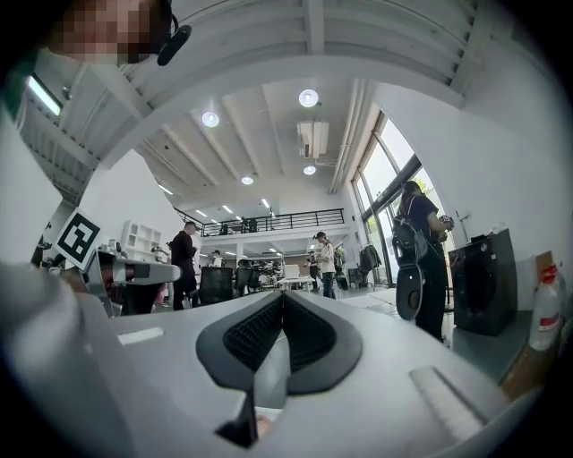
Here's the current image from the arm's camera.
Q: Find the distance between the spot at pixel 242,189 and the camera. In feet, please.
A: ~22.7 ft
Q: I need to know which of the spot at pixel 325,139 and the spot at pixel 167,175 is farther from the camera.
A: the spot at pixel 167,175
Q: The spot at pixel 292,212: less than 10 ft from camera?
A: no
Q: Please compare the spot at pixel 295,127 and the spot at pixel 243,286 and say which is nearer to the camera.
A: the spot at pixel 243,286
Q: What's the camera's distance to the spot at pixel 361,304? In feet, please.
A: ~7.6 ft
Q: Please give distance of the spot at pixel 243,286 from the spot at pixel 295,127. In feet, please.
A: ~17.1 ft
